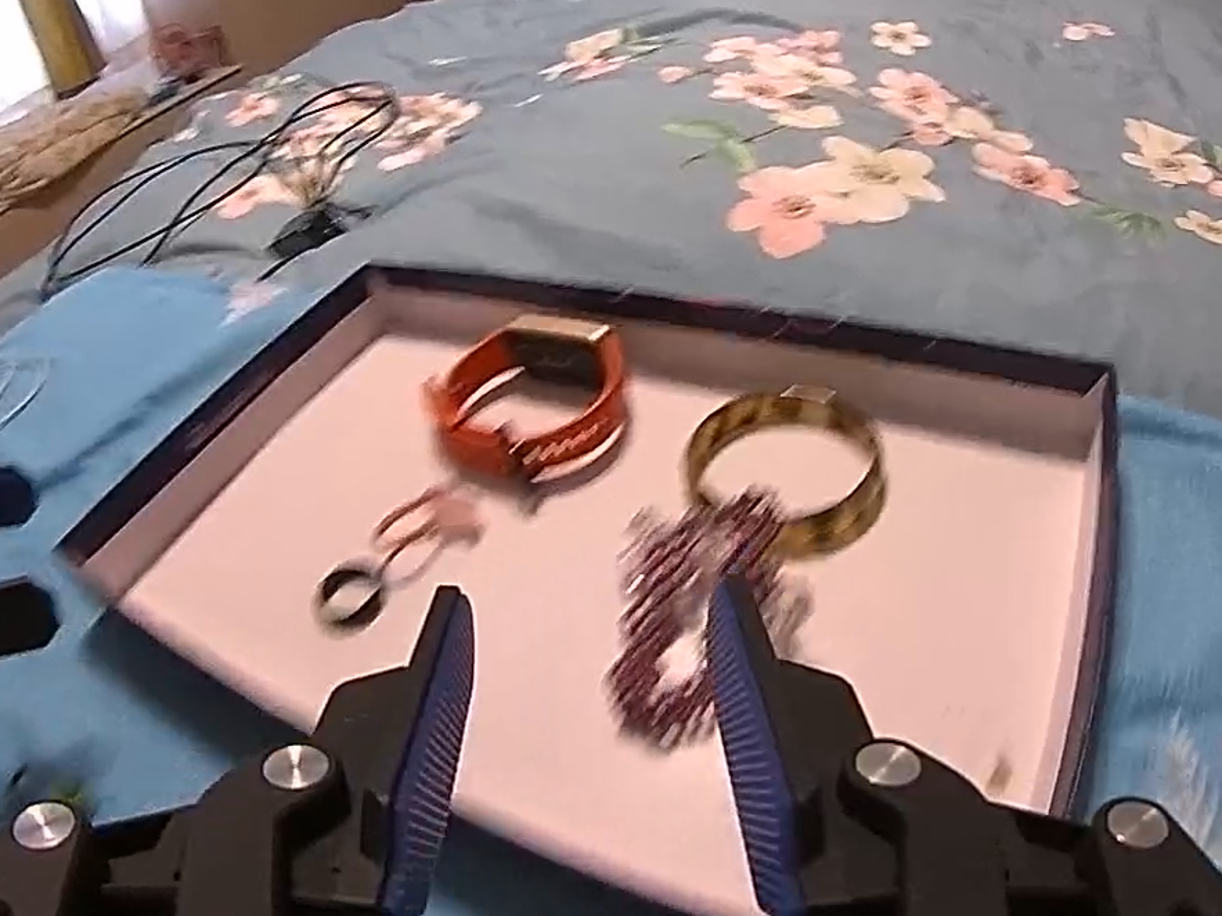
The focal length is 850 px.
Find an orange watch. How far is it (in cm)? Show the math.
Location: (562, 350)
Opposite edges: (442, 445), (620, 352)
Apparent size = √((620 − 442)² + (445 − 352)²) = 201 px
Real size ≈ 6.7 cm
Depth = focal length × real size ÷ apparent size = 850 × 6.7 ÷ 201 = 28.3 cm
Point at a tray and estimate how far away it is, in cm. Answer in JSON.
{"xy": [969, 619], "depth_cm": 20.4}
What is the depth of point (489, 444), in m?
0.271
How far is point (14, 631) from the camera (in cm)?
15.3
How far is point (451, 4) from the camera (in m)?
1.275
